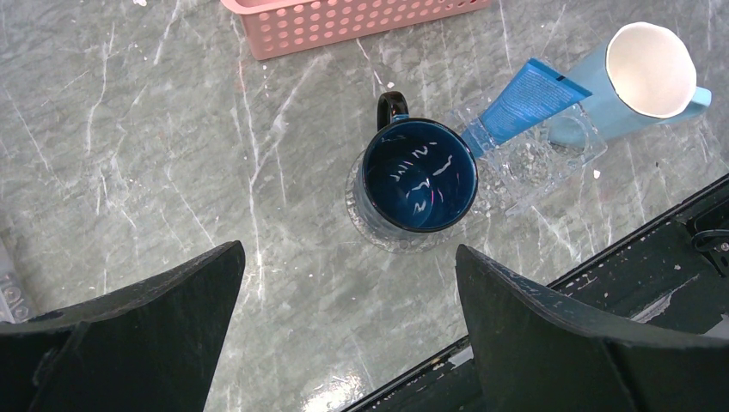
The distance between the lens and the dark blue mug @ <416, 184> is 35 centimetres.
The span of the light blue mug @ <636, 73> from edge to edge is 9 centimetres.
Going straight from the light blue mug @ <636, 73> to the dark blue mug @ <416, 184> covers 22 centimetres.
